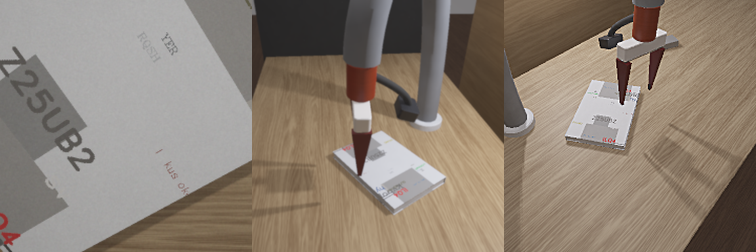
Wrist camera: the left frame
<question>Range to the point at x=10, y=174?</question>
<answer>19.2 centimetres</answer>
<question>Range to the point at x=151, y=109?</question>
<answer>16.5 centimetres</answer>
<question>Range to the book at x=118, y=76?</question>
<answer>16.4 centimetres</answer>
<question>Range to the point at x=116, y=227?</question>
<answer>18.7 centimetres</answer>
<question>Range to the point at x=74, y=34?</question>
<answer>16.4 centimetres</answer>
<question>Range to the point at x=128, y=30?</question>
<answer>15.8 centimetres</answer>
